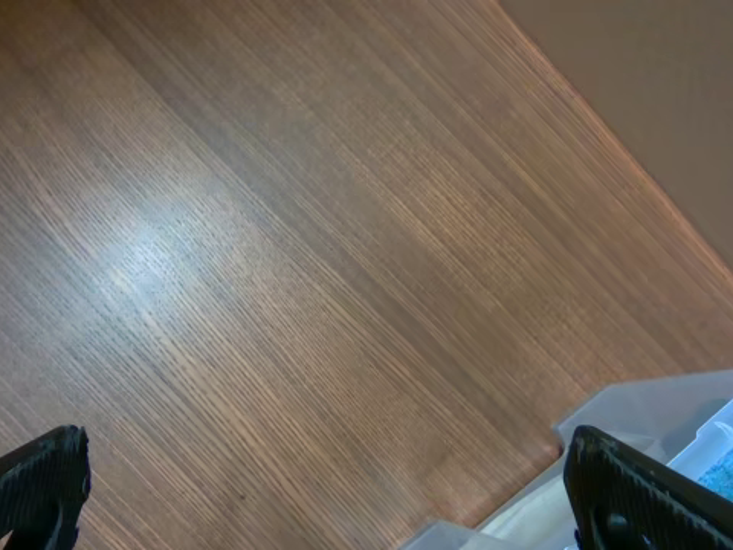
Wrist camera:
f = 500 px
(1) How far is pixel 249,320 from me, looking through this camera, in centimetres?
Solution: 30.8
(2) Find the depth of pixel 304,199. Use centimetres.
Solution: 33.4
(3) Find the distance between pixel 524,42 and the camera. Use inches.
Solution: 16.2
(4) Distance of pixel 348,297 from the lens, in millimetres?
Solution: 329
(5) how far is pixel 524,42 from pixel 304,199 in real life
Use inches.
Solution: 9.2
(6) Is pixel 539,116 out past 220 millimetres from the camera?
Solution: Yes
